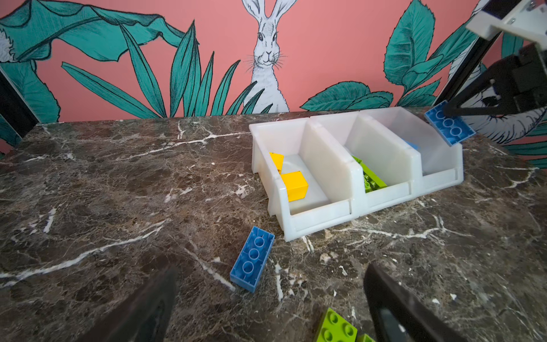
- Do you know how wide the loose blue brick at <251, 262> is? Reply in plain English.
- The width of the loose blue brick at <251, 262> is 3.3 cm.
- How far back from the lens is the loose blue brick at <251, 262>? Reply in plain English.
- The loose blue brick at <251, 262> sits 23.3 cm from the camera.
